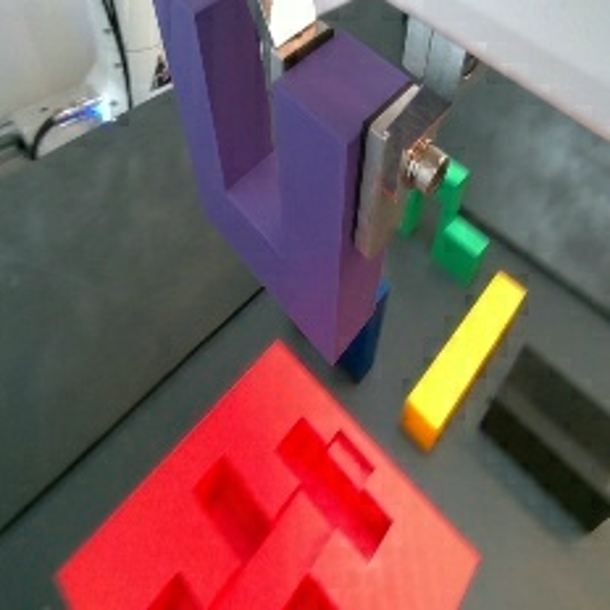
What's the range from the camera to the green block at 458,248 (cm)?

Around 53.8 centimetres

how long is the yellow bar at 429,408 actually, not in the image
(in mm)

Around 207 millimetres

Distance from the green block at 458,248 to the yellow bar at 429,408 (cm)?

Around 19.5 centimetres

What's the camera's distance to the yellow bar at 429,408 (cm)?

Around 41.0 centimetres

